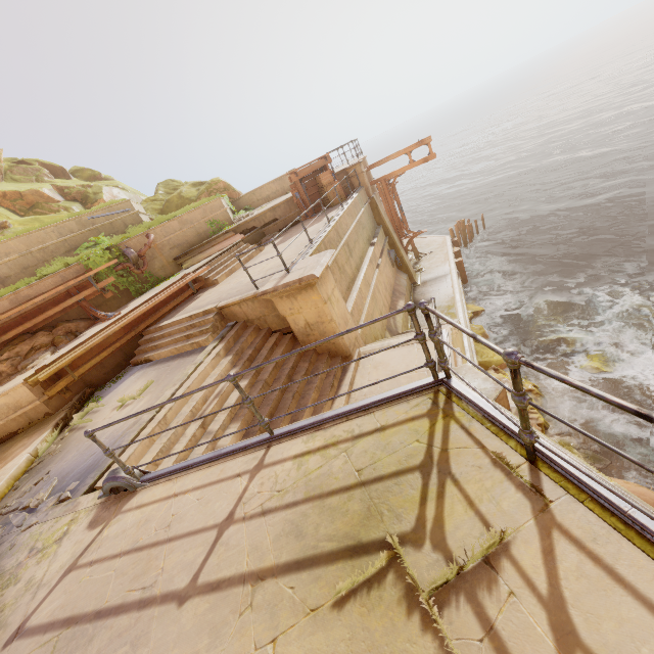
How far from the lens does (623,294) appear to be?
45.5 ft

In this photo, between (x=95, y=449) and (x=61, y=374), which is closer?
(x=95, y=449)

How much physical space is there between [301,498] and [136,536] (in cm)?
204

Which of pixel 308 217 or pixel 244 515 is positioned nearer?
pixel 244 515

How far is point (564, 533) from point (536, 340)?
529 inches

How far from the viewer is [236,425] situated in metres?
6.02

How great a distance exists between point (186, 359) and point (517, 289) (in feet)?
57.3

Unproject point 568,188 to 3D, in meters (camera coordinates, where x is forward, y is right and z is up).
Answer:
(26.88, 19.86, 11.38)

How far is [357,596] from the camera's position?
2.22 metres

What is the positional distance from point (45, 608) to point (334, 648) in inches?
128

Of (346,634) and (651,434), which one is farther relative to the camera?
(651,434)

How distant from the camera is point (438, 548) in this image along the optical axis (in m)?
2.25

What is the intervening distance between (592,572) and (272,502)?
2.45m

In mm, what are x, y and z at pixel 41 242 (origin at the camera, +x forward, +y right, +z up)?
(11555, -10092, 2979)

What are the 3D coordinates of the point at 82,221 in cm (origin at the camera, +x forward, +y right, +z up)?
(1284, -961, 415)

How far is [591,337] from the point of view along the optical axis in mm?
12414

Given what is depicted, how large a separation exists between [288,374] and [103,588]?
179 inches

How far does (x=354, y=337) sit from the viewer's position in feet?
27.6

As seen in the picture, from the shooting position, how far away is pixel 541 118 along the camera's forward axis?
2355 inches

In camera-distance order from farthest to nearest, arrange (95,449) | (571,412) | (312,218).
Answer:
(312,218), (571,412), (95,449)

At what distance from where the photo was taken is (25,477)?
619 centimetres

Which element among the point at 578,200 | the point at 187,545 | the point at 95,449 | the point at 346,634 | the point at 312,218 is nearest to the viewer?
the point at 346,634

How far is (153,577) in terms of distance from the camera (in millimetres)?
3041
